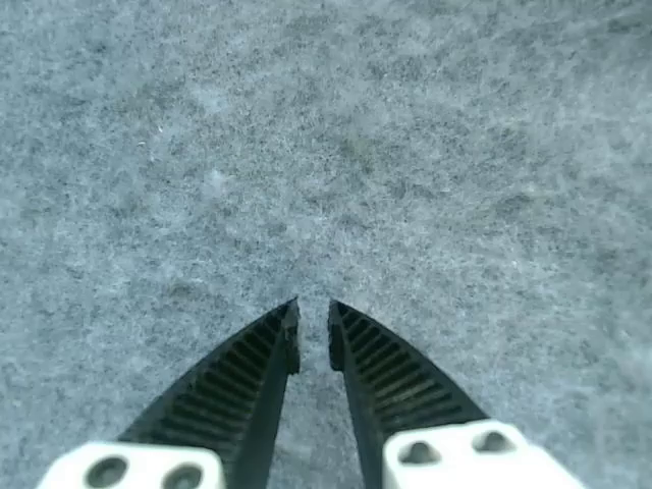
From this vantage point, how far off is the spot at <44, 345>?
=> Its depth is about 14 cm.
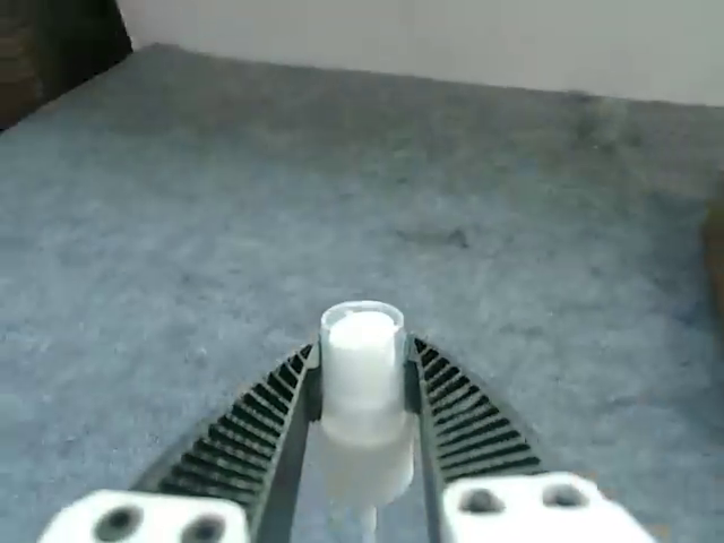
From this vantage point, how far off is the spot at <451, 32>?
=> Its depth is about 42 cm.
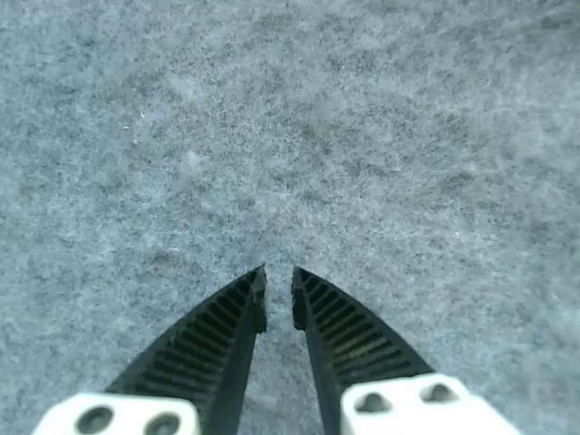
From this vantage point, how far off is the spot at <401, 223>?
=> Its depth is about 13 cm.
